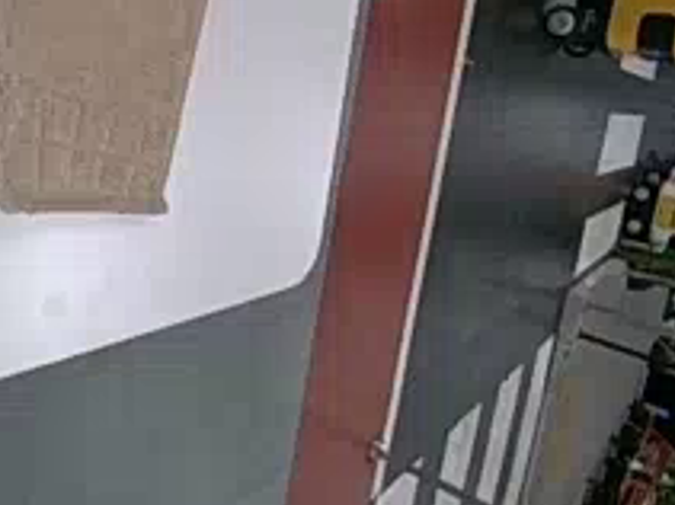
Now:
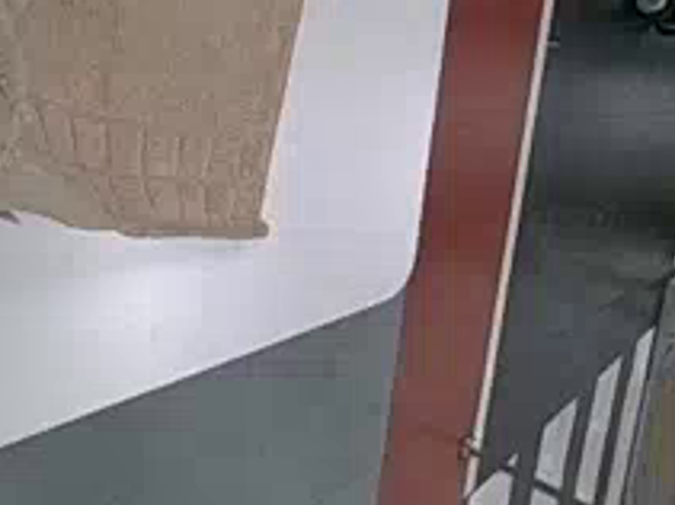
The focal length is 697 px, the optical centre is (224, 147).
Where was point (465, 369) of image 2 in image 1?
[376, 372]
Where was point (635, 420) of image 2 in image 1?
[534, 423]
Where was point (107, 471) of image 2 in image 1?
[11, 471]
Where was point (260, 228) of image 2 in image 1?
[159, 205]
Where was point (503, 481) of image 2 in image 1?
[409, 482]
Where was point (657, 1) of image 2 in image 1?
[565, 25]
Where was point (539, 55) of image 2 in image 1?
[455, 71]
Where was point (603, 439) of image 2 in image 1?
[504, 443]
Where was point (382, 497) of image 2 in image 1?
[291, 497]
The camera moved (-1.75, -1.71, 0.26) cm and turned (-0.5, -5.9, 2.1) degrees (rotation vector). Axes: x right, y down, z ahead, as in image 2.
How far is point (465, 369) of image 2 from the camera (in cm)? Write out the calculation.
Same point in image 1: (376, 372)
Lens distortion: small
With the camera's turn undone = (376, 372) rotated by (0.5, 5.9, -2.1) degrees = (461, 365)
Shift in x = 461 - 465 = -4 px, too small to triangulate
Depth: about 293.5 cm
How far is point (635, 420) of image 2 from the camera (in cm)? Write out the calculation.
Same point in image 1: (534, 423)
Lens distortion: small
With the camera's turn undone = (534, 423) rotated by (0.5, 5.9, -2.1) degrees = (634, 417)
Shift in y = 417 - 420 = -3 px, too small to triangulate
Depth: about 566.2 cm
